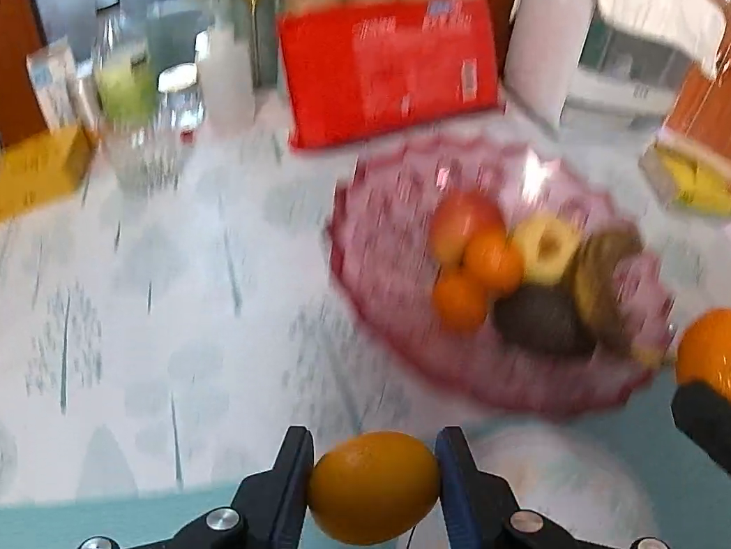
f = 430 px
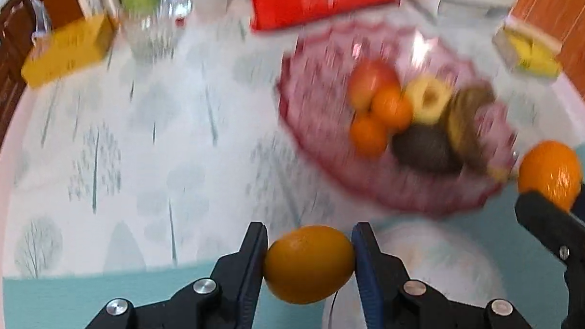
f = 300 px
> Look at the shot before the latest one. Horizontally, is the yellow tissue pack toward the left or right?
left
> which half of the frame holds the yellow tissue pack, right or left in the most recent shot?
left
